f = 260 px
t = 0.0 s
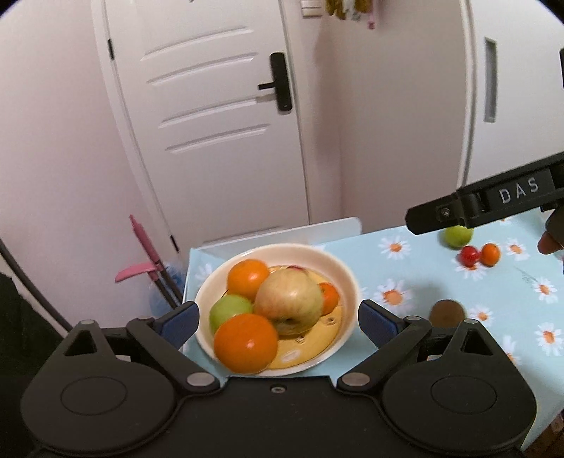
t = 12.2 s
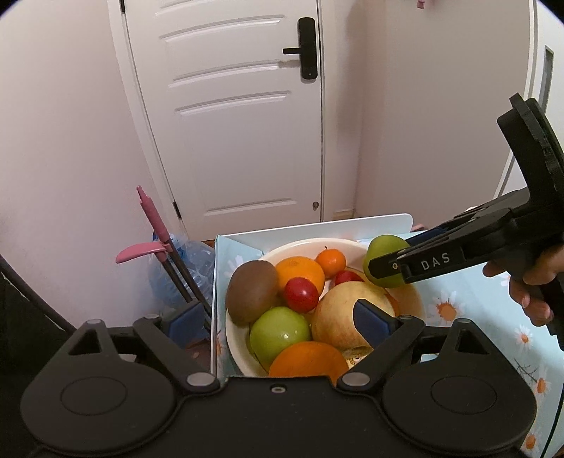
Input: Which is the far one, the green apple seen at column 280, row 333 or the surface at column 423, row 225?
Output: the surface at column 423, row 225
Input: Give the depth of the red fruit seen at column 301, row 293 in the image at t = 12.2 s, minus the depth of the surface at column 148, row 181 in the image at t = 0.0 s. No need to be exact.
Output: -931 mm
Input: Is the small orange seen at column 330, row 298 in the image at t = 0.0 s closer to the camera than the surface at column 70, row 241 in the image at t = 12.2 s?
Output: yes
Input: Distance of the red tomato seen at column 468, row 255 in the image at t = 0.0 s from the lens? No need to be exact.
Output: 321 mm
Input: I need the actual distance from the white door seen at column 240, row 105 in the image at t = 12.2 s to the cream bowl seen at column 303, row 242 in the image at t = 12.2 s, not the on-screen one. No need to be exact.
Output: 908 mm
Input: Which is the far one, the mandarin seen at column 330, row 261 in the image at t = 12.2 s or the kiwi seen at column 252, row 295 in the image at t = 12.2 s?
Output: the mandarin
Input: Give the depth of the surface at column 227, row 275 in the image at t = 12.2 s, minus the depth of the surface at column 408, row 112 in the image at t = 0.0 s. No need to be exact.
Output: -302 mm
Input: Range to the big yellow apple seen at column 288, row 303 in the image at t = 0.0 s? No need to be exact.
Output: 244 mm
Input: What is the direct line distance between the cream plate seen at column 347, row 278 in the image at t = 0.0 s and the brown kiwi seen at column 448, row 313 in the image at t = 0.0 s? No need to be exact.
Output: 132 mm
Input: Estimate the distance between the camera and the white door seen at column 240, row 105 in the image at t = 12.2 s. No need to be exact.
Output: 984 mm
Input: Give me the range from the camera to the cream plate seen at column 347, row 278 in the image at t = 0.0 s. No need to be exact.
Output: 314 mm
